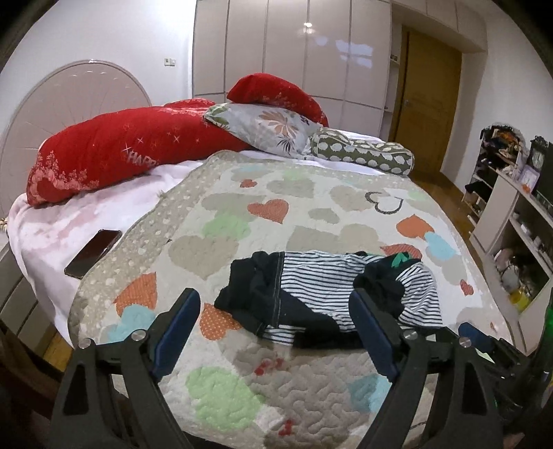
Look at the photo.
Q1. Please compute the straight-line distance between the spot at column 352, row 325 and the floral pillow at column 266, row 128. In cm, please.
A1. 70.3

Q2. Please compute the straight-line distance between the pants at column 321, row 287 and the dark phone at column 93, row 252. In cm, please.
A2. 44.4

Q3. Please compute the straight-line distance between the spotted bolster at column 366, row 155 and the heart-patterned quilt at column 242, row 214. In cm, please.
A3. 55.5

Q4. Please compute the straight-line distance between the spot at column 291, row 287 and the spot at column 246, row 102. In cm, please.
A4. 78.7

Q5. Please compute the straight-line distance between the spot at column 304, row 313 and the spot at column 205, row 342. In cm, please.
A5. 12.8

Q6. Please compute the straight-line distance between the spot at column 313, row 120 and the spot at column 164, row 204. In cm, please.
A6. 87.0

